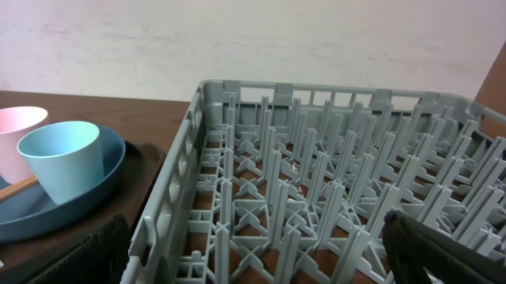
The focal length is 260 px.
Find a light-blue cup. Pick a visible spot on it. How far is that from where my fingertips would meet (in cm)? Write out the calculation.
Where the fingertips would meet: at (250, 234), depth ≈ 9.5 cm
Light-blue cup: at (53, 162), depth ≈ 25.8 cm
Forward = object depth - fingertip depth = 25.8 - 9.5 = 16.3 cm
Right of the fingertips ≈ -20.0 cm
Down from the fingertips ≈ -1.3 cm
Straight-line distance = √(forward² + right² + down²) = √(16.3² + (-20.0)² + (-1.3)²) = 25.8 cm
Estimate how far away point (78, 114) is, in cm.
52.0
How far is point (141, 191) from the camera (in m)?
0.344
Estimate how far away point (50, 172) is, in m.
0.265
